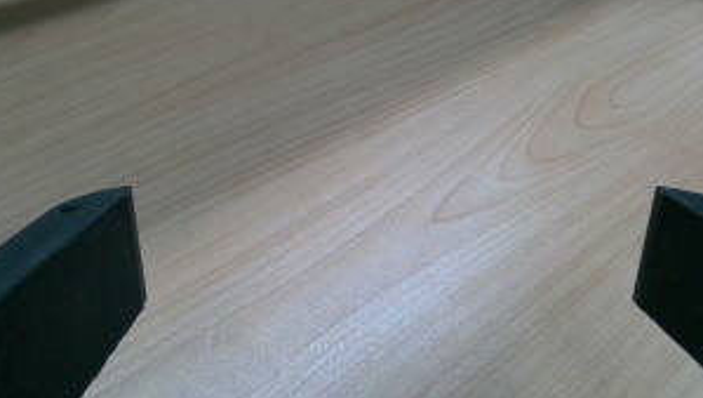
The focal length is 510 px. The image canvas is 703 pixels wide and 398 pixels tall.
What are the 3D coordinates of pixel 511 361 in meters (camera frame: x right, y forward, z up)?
(0.051, 0.169, -0.052)

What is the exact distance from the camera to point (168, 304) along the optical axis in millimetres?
188

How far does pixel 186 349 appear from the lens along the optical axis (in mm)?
175

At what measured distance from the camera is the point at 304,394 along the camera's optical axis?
16.2 centimetres

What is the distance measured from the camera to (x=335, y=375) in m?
0.166

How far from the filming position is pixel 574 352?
0.560 ft

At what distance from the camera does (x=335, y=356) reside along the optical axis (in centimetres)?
17.1

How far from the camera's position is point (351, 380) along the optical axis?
16.5cm

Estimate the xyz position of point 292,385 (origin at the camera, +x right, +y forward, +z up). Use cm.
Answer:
(-1.9, 16.4, -5.9)

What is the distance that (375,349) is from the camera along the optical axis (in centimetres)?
17.3

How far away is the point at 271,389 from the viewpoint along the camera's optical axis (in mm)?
163
